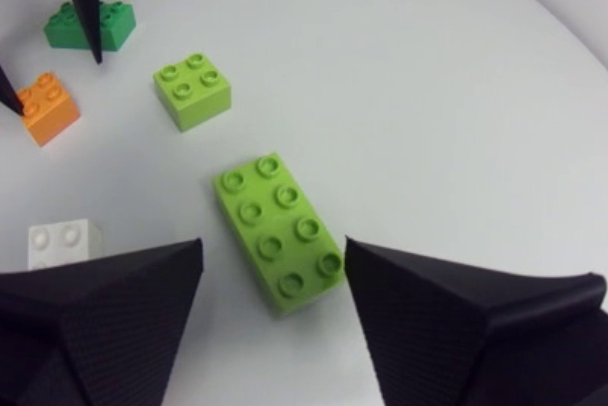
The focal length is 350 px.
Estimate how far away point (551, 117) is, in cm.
22.0
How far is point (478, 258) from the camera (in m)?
0.153
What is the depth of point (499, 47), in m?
0.261
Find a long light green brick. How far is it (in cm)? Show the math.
Position in the image: (280, 232)
Opposite edges: (244, 248), (315, 211)
Span in pixels = sqrt((315 - 244)**2 + (248 - 211)**2) = 80 px
Physical span ~ 3.2 cm
Distance from the camera = focal length * physical span / span in pixels = 350 * 3.2 / 80 = 14.0 cm
